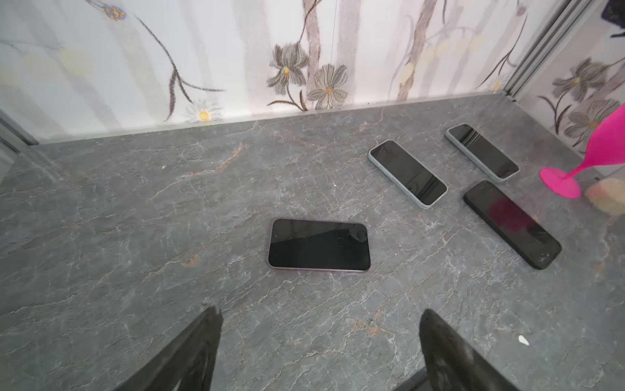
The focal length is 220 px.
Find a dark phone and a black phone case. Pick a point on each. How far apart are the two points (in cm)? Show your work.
Dark phone: at (309, 245), depth: about 31.9 cm
Black phone case: at (485, 217), depth: about 37.8 cm
Offset in the image plane: about 30.3 cm
Depth offset = 37.8 - 31.9 = 5.9 cm
Distance = sqrt(offset in the image plane^2 + depth offset^2) = sqrt(30.3^2 + 5.9^2) = 30.9 cm
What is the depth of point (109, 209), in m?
0.331
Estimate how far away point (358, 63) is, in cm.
49.9
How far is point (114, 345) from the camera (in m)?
0.244
